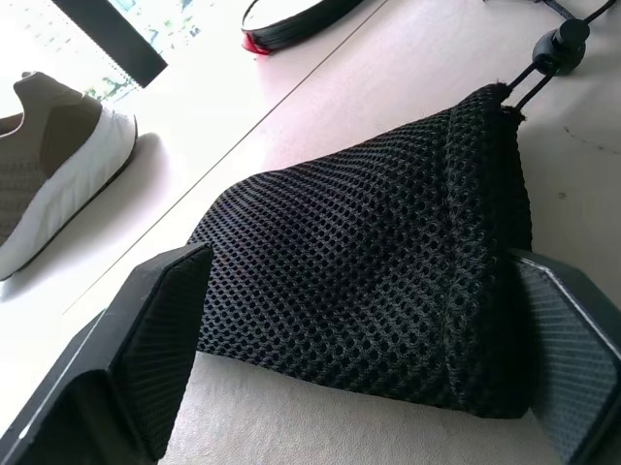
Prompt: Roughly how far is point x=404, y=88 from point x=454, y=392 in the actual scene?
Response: 15.0 cm

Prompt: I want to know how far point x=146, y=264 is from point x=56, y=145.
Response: 33.4 cm

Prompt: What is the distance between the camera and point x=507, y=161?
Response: 10.3 cm

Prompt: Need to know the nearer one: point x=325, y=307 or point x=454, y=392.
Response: point x=454, y=392

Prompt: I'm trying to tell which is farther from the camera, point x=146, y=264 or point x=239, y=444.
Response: point x=239, y=444

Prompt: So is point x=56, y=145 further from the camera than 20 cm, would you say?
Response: yes

